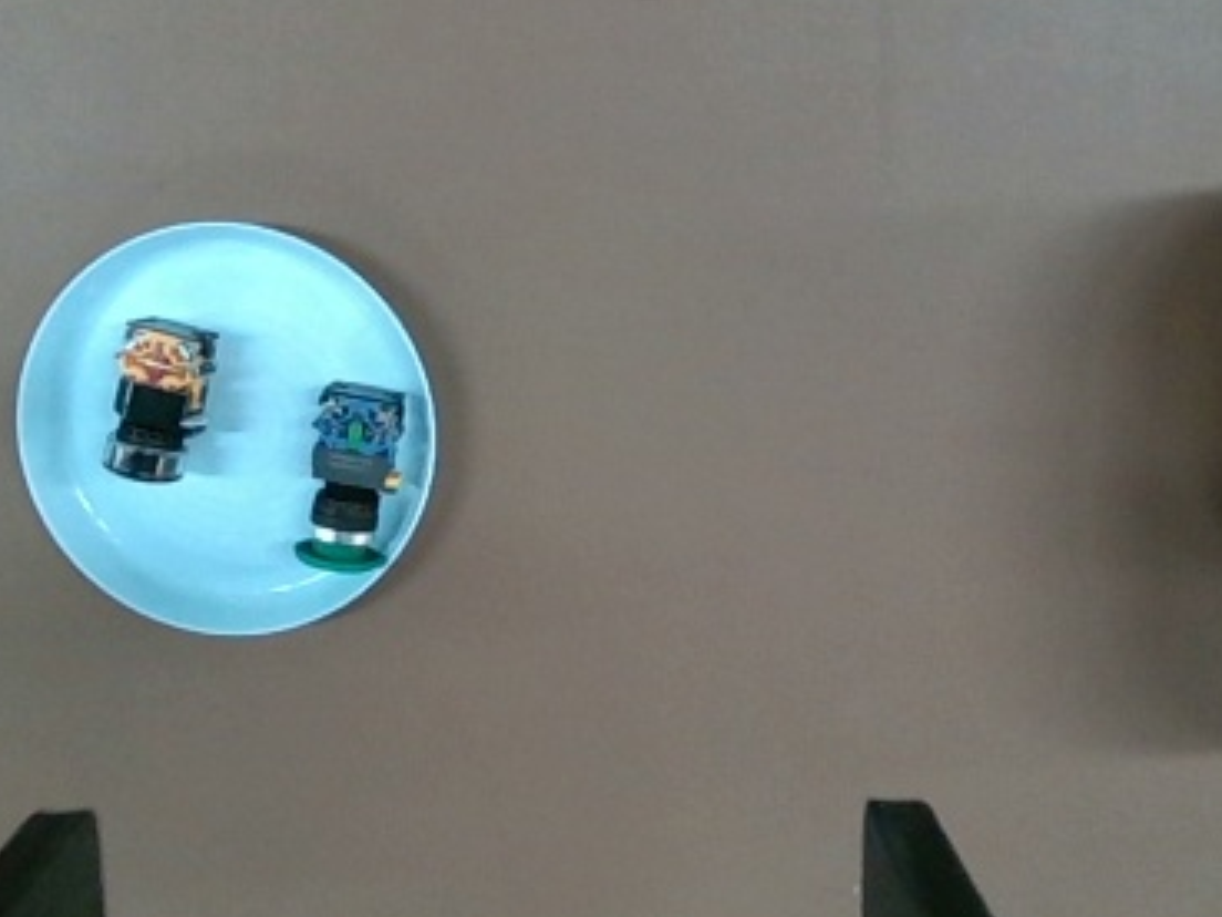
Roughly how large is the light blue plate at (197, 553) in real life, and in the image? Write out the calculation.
Actual size ~ 18.2 cm
Opposite edges: (18, 428), (433, 428)
Size in the image = 433 - 18 = 415 px
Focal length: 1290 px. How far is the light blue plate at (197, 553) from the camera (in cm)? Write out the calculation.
Distance from the camera = focal length * actual size / size in the image = 1290 * 18.2 / 415 = 56.6 cm
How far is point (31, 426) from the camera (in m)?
0.56
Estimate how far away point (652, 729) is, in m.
0.59
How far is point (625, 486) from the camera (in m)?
0.57
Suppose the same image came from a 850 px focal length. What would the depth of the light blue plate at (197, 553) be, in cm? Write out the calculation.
Distance from the camera = focal length * actual size / size in the image = 850 * 18.2 / 415 = 37.3 cm
